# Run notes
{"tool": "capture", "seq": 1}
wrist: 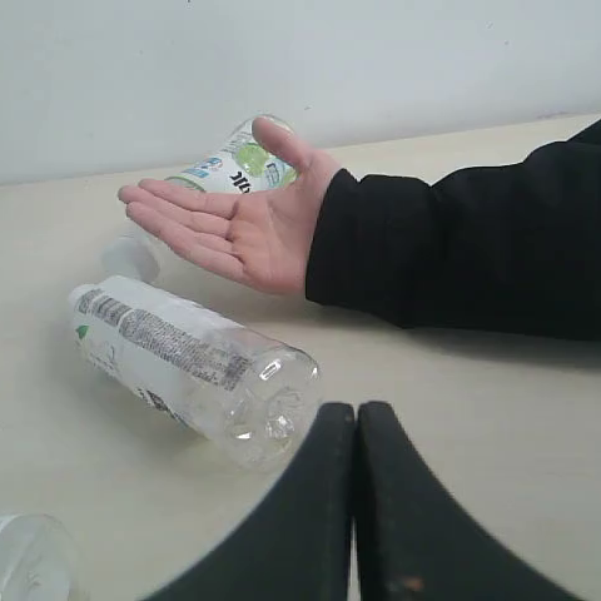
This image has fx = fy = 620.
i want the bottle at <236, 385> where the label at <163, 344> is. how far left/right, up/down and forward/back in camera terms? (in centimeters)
left by 4.5cm; up by 1.5cm; forward by 3.5cm
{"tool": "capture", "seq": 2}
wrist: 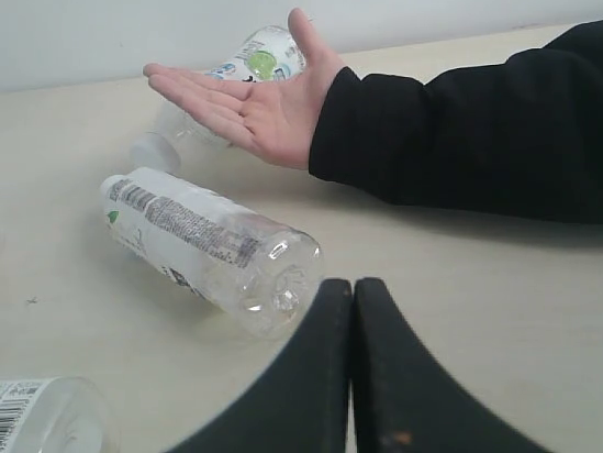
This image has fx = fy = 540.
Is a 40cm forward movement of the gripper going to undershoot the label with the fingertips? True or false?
false
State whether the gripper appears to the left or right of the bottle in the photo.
right
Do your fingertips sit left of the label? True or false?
false
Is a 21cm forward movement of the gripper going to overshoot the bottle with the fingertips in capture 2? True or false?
true
